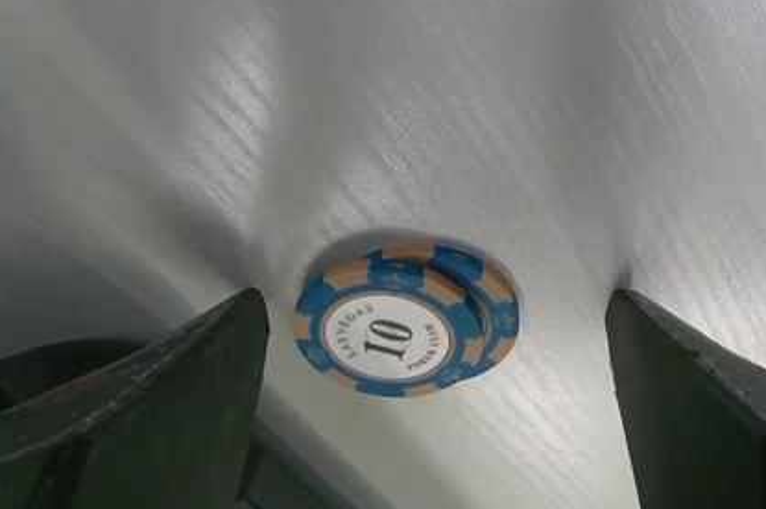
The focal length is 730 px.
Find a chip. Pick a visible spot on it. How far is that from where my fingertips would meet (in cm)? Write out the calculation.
Where the fingertips would meet: pixel (437, 304), depth ~ 14.9 cm
Chip: pixel (384, 327), depth ~ 14.6 cm
Ahead = object depth - fingertip depth = 14.6 - 14.9 = -0.3 cm
Right of the fingertips ~ -1.1 cm
Down from the fingertips ~ 0.4 cm
Distance = sqrt(ahead**2 + right**2 + down**2) = sqrt((-0.3)**2 + (-1.1)**2 + 0.4**2) = 1.2 cm
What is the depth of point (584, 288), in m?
0.144
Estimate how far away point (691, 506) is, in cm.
10.0
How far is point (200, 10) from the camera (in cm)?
11.1
